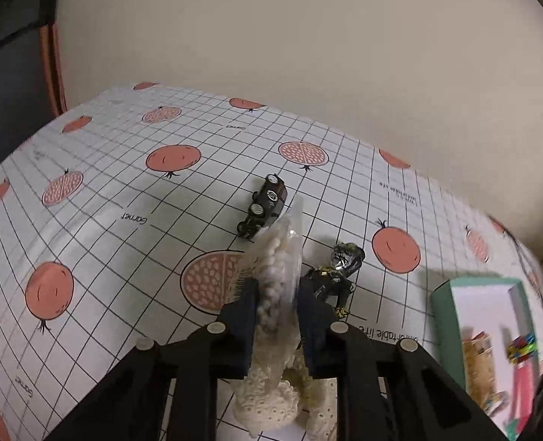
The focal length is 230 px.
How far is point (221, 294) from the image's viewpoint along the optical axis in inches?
6.72

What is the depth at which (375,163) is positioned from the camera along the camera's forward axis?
337 mm

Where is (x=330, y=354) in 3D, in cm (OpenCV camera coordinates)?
(2.0, 4.6, 6.8)

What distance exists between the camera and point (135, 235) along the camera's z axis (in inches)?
7.47

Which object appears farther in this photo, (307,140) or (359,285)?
(307,140)

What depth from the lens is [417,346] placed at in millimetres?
60

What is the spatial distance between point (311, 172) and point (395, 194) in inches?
5.02

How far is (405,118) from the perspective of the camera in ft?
1.100

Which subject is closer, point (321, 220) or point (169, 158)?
point (321, 220)

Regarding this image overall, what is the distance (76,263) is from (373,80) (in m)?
0.484

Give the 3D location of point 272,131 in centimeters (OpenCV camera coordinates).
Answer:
(0.1, -13.9, 34.4)

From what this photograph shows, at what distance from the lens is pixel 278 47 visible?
0.345 meters

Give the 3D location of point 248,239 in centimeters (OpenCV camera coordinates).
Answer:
(-2.0, 1.7, 20.5)

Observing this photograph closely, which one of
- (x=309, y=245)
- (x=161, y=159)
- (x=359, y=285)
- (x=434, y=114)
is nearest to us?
(x=359, y=285)

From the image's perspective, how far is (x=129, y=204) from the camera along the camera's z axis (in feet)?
0.689

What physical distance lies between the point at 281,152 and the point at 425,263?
23.3 centimetres

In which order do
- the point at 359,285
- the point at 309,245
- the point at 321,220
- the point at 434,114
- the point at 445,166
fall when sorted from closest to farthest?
the point at 359,285, the point at 309,245, the point at 321,220, the point at 434,114, the point at 445,166

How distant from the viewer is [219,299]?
6.59 inches

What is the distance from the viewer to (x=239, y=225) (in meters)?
0.201

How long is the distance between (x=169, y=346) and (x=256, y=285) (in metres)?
0.052

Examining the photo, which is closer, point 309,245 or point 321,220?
point 309,245

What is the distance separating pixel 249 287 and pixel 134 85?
0.614m

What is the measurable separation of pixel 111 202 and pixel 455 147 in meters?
0.546
